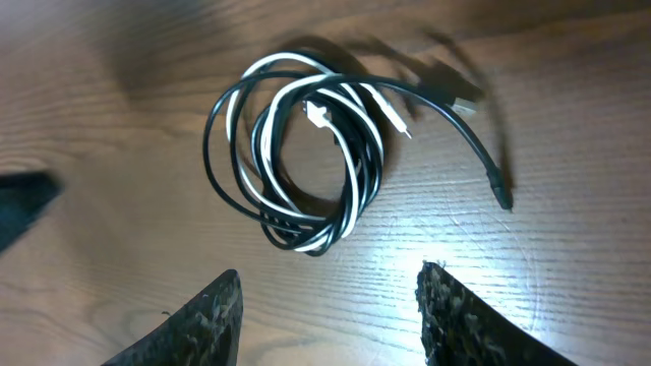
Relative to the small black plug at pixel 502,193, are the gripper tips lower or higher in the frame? lower
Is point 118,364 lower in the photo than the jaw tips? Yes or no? yes
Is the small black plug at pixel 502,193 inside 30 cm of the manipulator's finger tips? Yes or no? yes
